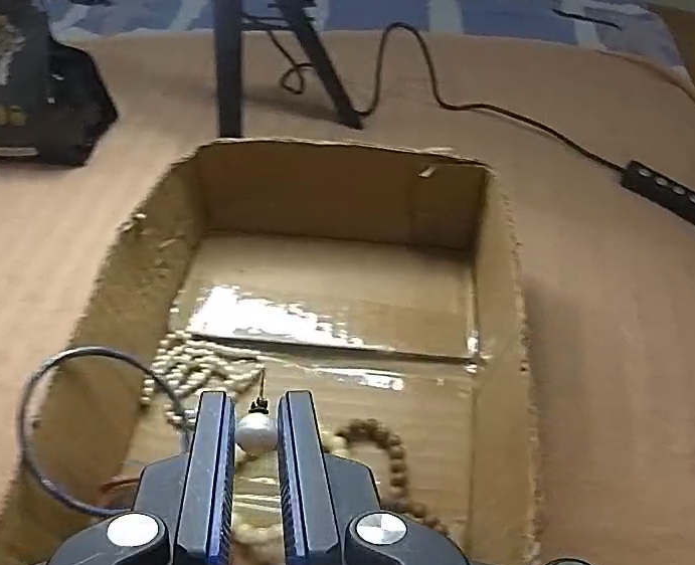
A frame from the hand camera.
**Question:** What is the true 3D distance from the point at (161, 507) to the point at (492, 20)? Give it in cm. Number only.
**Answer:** 62.2

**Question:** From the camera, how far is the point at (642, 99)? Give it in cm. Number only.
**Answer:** 47.5

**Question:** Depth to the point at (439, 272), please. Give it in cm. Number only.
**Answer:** 33.2

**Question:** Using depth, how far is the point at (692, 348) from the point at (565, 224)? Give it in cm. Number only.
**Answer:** 11.2

